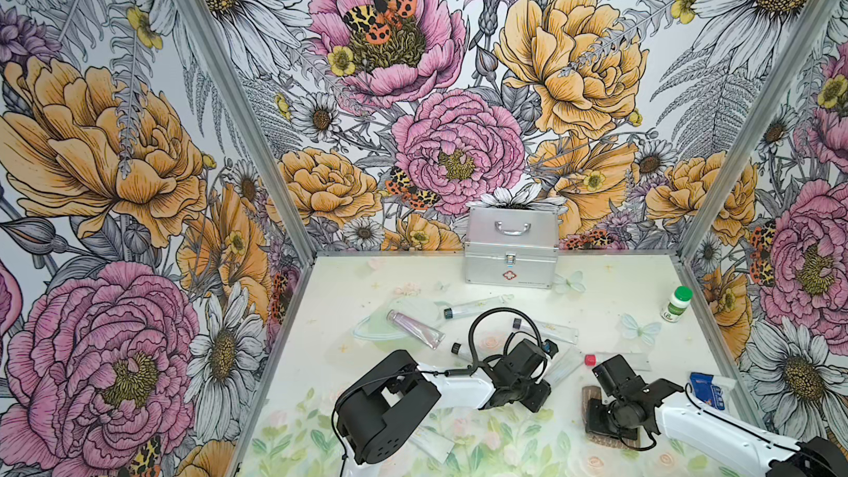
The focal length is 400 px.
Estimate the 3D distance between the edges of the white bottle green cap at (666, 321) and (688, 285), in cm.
10.8
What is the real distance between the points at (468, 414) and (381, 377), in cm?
42.7
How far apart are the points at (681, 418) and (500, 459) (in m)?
0.412
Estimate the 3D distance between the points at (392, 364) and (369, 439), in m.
0.099
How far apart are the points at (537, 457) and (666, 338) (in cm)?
47.9
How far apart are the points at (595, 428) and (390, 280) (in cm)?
70.0
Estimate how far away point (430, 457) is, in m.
0.845
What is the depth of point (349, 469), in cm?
55.6
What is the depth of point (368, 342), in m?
1.034
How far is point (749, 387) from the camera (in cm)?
99.6
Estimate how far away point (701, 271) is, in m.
1.211
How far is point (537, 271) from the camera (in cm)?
111.6
